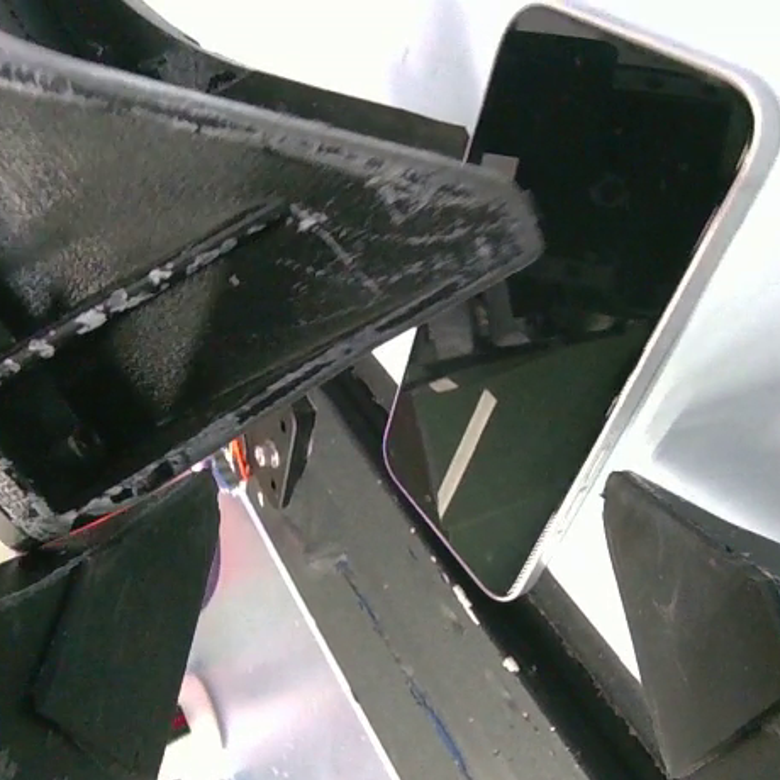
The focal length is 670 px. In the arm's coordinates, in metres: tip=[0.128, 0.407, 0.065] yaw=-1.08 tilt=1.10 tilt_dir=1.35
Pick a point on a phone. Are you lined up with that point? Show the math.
Phone: at (614, 139)
Where the gripper would land, going straight down: (544, 436)
Error right in the image ≈ 0.017 m
Error up in the image ≈ 0.070 m
Image right, in the arm's axes = (cos(yaw), sin(yaw)) = (cos(-1.08), sin(-1.08)) = (0.471, -0.882)
Image up, in the arm's axes = (-sin(yaw), cos(yaw)) = (0.882, 0.471)
Move = error right × image right + error up × image up = 0.017 × (0.471, -0.882) + 0.070 × (0.882, 0.471) = (0.070, 0.018) m
New position = tip + move = (0.128, 0.407) + (0.070, 0.018) = (0.198, 0.425) m
Length of the move = √(0.070² + 0.018²) = 0.072 m
Lined up (within 0.02 m)? 0.072 ≥ 0.02, so no
